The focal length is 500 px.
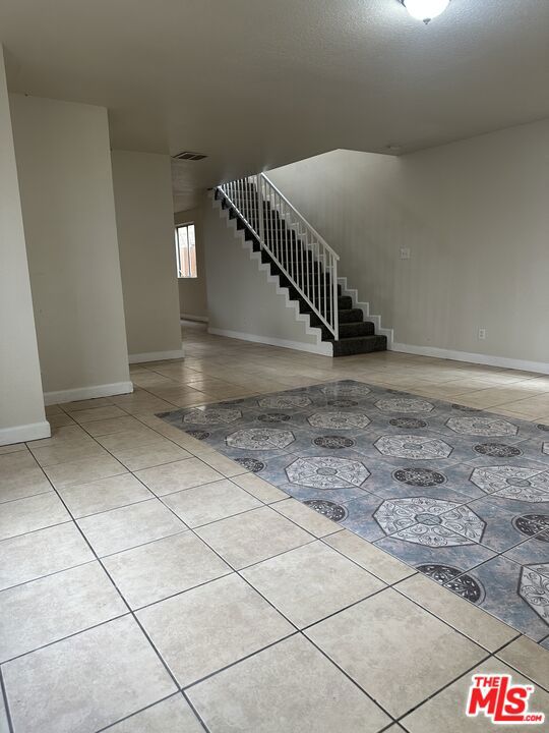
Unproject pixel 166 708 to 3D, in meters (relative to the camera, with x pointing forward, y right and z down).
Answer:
(1.27, -0.27, 0.86)

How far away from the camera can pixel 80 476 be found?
276 centimetres

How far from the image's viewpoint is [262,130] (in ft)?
16.7

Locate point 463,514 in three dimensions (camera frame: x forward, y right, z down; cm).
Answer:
(221, 83, 65)

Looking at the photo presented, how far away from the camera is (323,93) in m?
4.05

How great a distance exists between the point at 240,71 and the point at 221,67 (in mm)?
149

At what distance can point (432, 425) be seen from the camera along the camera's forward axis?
139 inches

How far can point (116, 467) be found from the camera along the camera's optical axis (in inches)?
113

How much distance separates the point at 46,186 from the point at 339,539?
3.65m

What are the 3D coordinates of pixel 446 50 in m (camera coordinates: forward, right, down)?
(3.32, 1.13, -2.08)

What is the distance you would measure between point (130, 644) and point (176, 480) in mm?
1209

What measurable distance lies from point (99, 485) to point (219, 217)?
6656mm

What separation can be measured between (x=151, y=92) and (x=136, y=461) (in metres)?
2.89

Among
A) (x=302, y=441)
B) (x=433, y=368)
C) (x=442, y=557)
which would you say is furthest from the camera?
(x=433, y=368)

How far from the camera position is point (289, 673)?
136 centimetres

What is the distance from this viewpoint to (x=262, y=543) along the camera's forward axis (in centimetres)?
202

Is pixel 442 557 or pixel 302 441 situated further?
pixel 302 441

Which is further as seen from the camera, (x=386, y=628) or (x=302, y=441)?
(x=302, y=441)

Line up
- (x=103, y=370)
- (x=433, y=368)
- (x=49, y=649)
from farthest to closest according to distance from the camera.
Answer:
(x=433, y=368)
(x=103, y=370)
(x=49, y=649)

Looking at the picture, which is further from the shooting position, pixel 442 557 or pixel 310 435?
pixel 310 435

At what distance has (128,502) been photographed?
7.95 feet

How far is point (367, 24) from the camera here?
2.97 m

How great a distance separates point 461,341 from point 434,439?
3075mm
